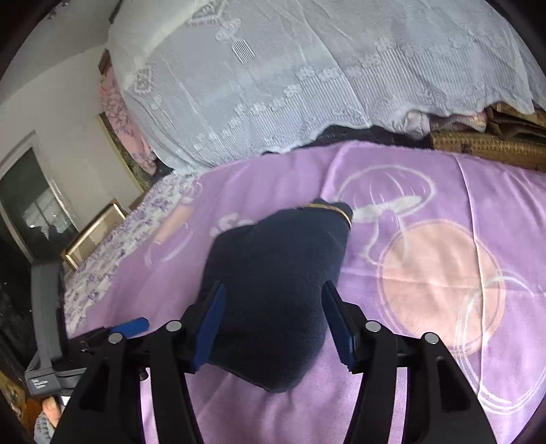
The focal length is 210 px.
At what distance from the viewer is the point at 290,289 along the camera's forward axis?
185mm

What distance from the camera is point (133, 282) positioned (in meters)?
0.363

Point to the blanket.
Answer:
(443, 212)

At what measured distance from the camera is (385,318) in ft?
0.552

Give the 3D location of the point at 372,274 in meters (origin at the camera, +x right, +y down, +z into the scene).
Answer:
(0.105, 0.047, 0.210)

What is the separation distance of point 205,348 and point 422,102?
52.5 cm

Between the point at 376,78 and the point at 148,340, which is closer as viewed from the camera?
the point at 148,340

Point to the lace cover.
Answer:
(307,75)

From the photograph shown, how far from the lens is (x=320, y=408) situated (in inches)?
4.87

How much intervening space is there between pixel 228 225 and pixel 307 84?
1.315ft

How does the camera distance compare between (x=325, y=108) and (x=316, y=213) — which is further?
(x=325, y=108)

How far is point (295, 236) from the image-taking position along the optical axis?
0.233m

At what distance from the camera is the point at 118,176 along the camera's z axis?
1292mm

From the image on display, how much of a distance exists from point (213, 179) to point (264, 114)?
254mm

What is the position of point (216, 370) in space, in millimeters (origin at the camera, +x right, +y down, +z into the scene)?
(-63, 148, 182)

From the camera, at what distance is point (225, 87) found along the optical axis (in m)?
0.519

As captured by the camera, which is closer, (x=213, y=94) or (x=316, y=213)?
(x=316, y=213)

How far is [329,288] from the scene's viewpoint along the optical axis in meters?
0.109

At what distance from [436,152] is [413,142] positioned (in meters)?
0.155
